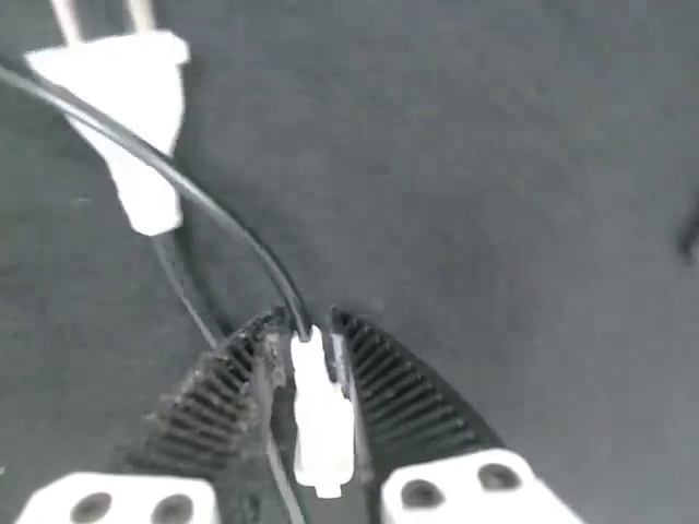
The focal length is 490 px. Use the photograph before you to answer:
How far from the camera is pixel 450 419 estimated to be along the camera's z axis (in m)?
0.091

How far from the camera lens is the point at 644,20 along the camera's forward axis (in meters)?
0.121

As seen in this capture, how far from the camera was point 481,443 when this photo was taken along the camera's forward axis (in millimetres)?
85

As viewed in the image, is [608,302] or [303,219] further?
[608,302]

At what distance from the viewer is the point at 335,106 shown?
116 millimetres

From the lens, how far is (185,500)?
0.073 metres

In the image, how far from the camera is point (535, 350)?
6.54 inches

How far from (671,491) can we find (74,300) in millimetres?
258

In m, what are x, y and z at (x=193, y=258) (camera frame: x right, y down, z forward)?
(-0.038, 0.001, 0.126)

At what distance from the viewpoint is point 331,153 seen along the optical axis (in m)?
0.121

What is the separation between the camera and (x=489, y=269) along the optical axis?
0.146 meters

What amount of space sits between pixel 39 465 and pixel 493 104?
0.161 meters

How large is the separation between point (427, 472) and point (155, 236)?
7.9cm

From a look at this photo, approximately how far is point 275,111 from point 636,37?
91 millimetres

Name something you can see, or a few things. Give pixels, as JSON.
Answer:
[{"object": "black cord", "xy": [226, 215]}, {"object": "small white plug", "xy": [320, 432]}]

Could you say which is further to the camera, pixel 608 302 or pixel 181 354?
pixel 608 302

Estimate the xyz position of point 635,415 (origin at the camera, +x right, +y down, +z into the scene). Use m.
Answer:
(0.113, 0.063, 0.193)

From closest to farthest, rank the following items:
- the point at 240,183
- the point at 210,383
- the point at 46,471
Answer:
the point at 210,383 < the point at 240,183 < the point at 46,471
